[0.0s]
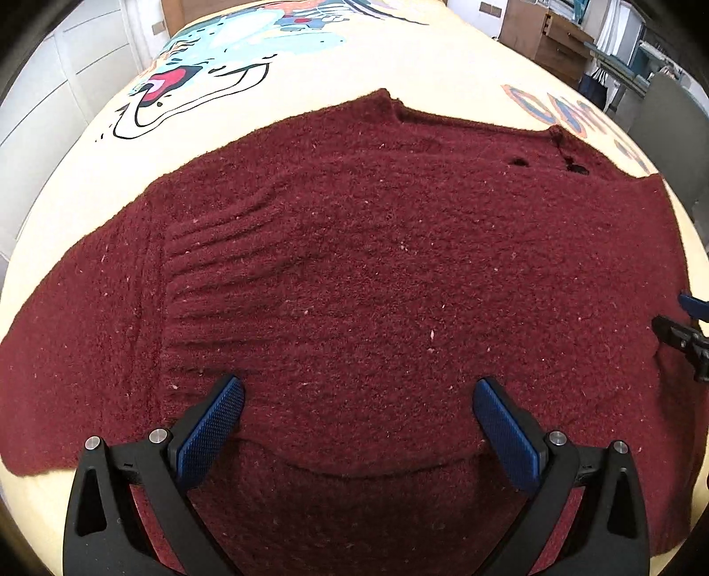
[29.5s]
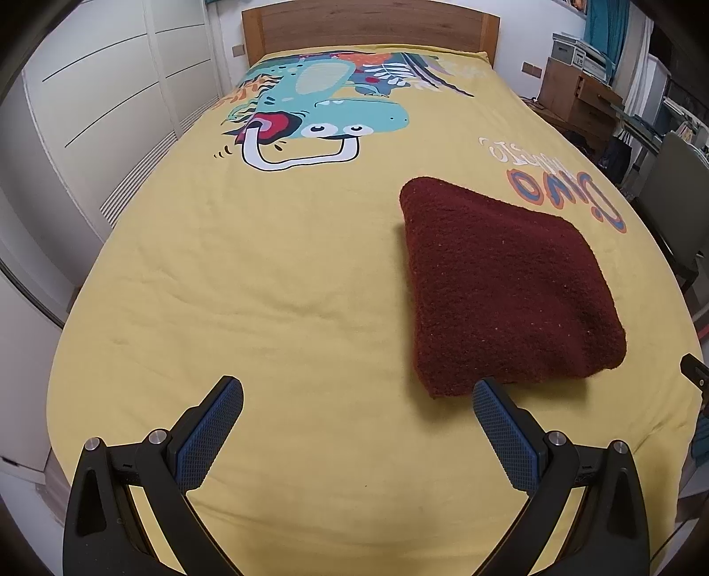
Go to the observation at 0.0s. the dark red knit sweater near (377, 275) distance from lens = 4.3 inches
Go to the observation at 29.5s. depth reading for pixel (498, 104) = 29.6 inches
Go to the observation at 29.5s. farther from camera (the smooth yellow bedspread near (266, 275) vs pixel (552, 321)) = The smooth yellow bedspread near (266, 275)
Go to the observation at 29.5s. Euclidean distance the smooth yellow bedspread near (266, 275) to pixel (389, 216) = 7.2 inches
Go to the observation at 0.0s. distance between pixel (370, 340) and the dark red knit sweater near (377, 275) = 1.0 inches
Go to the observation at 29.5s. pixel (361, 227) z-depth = 14.0 inches
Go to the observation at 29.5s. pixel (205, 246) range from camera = 13.9 inches
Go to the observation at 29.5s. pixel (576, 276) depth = 8.7 inches
